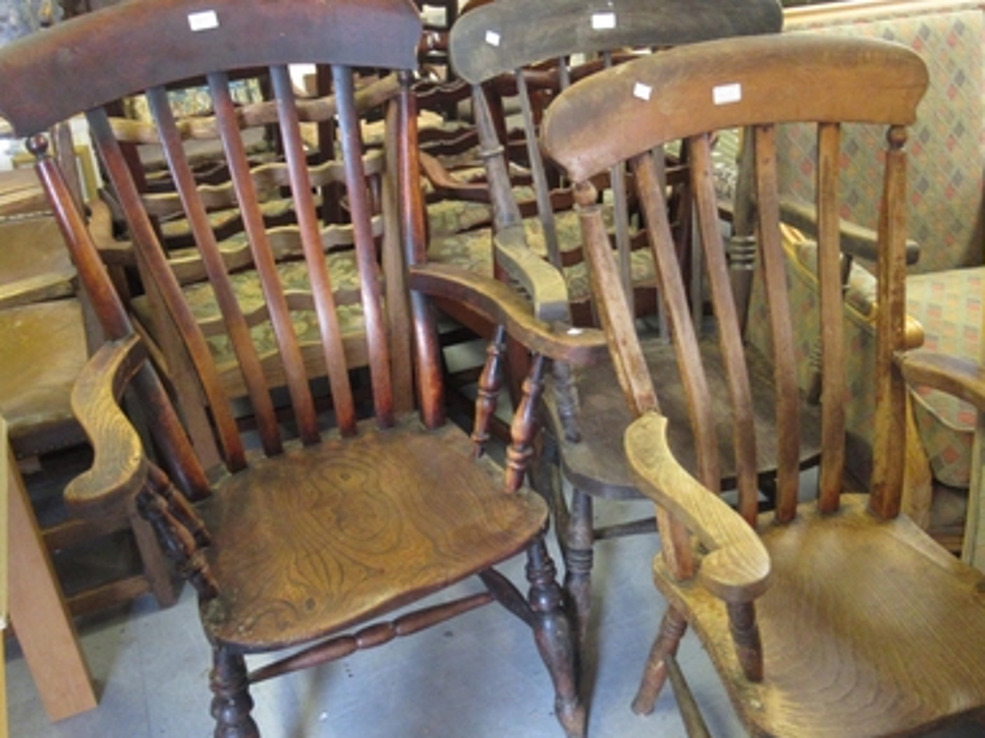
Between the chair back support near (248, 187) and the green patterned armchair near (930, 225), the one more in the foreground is the chair back support.
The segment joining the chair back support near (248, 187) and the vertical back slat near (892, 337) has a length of 2.9 ft.
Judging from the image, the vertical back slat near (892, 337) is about 1.7 ft long.
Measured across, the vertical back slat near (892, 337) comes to 0.1 ft.
